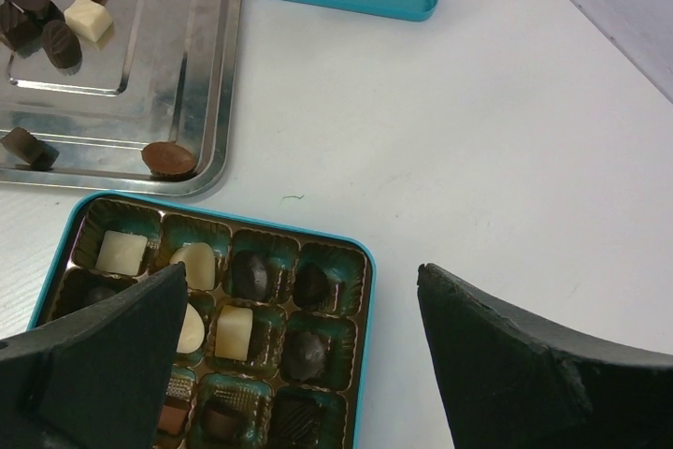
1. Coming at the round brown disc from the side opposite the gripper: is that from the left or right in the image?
left
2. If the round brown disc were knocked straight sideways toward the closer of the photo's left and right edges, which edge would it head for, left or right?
left
